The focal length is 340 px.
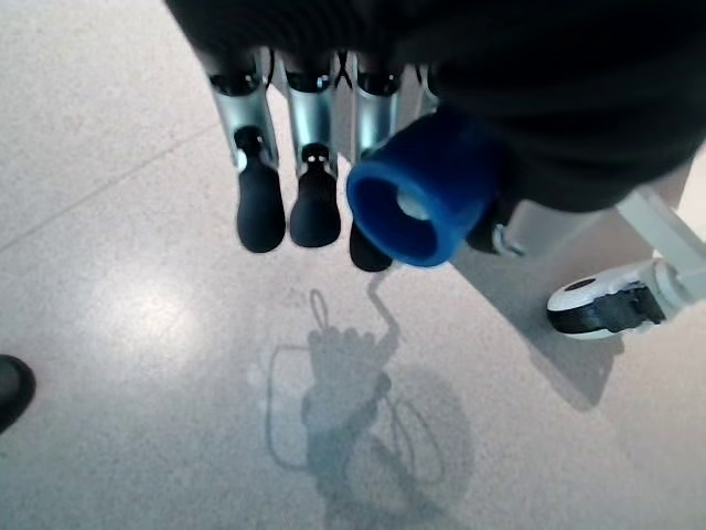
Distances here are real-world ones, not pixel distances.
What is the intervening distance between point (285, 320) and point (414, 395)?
0.564 ft

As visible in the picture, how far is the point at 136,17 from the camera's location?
468 mm

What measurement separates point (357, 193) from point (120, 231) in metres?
0.383

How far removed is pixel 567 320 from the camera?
1.426 ft

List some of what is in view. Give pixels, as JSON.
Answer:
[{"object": "white bed caster", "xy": [601, 309]}]

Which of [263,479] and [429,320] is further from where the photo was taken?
[429,320]

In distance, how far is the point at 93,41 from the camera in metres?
0.439

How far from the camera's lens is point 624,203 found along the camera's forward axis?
36.8 cm

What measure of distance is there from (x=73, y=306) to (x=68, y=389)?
0.079 metres

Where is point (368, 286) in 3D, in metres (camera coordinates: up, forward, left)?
(-0.003, 0.428, -0.010)

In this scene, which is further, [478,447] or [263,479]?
[478,447]

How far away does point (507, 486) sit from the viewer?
397 millimetres

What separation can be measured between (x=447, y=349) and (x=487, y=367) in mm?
56

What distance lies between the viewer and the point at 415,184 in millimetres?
80

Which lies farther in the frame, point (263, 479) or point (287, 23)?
point (263, 479)

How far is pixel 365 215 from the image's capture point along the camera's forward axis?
101 mm

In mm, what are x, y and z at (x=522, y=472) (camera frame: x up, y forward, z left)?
(-220, 406, -189)

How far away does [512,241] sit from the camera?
91 mm
